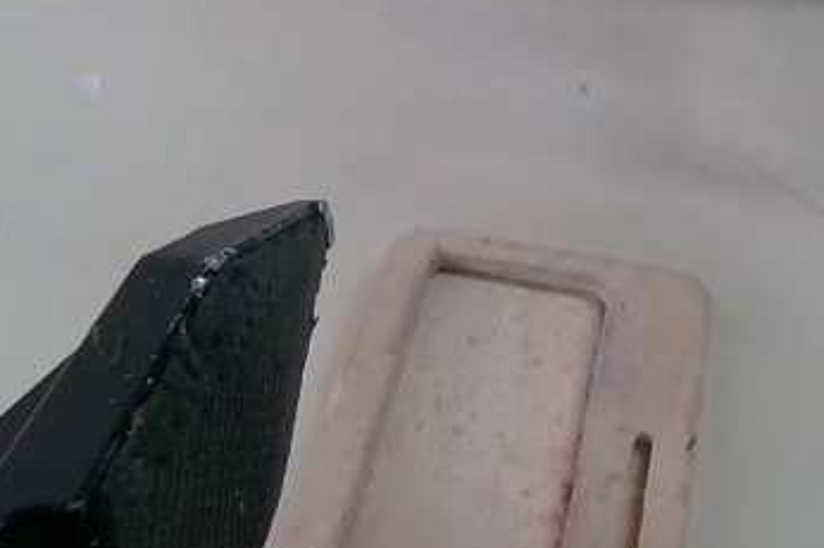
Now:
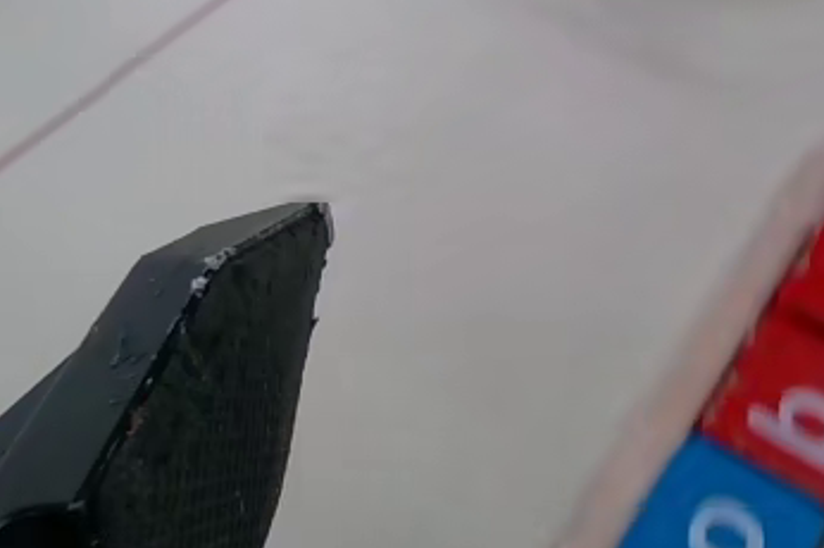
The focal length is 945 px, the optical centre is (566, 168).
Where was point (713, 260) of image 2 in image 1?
hidden
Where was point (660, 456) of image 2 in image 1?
out of view
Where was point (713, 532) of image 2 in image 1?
out of view
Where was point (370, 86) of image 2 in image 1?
out of view
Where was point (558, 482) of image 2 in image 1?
out of view
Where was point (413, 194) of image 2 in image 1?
out of view
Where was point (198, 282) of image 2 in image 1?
on the gripper
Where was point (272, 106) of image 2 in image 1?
out of view
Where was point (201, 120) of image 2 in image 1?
out of view
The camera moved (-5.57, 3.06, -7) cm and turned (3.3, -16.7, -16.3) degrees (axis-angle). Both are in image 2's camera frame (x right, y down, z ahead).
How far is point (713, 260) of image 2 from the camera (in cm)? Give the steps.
Match in image 1: hidden, so can't triangulate
Estimated depth ≈ 22.7 cm
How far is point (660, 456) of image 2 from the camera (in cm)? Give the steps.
Match in image 1: out of view, so can't triangulate
Estimated depth ≈ 19.3 cm
